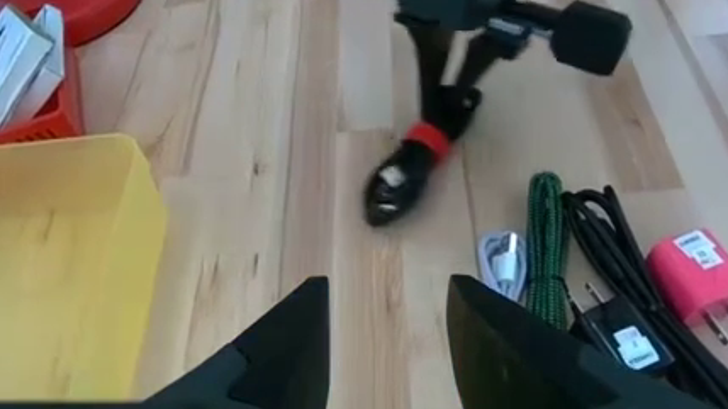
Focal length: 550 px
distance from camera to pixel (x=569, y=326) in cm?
30

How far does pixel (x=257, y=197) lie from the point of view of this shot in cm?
38

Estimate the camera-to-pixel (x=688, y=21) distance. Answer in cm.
44

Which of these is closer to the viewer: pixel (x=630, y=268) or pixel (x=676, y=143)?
pixel (x=630, y=268)

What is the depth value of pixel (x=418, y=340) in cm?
31

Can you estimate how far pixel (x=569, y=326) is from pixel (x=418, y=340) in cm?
8

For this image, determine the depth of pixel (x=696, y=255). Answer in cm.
29

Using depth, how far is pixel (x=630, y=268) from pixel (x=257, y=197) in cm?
24

